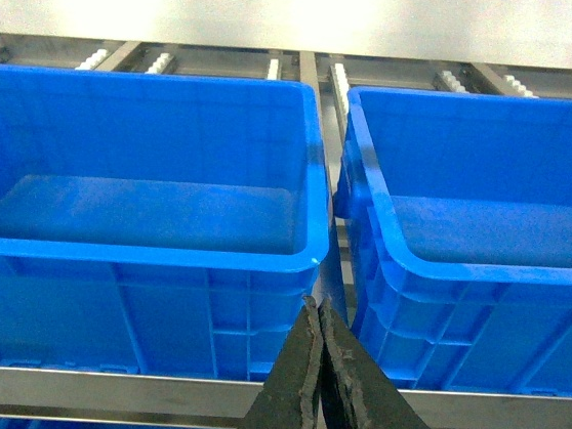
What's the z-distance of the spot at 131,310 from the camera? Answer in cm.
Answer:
The spot at 131,310 appears at a camera distance of 29.9cm.
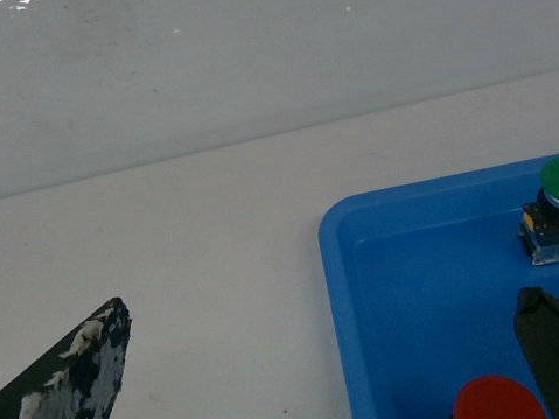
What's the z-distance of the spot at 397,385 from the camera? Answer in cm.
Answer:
The spot at 397,385 appears at a camera distance of 29.1cm.
